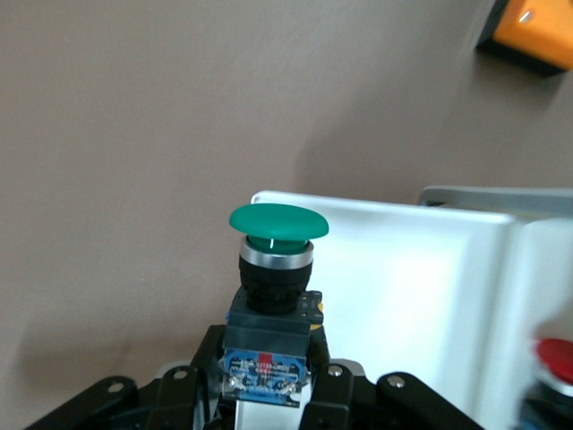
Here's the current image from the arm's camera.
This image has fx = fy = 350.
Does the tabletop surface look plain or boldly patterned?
The surface looks plain, with no bold pattern.
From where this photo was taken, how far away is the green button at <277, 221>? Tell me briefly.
It's 13.3 centimetres away.
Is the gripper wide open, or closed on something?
Closed on something
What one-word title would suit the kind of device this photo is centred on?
Button
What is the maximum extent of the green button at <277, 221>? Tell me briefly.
I make the green button at <277, 221> about 3.8 centimetres.
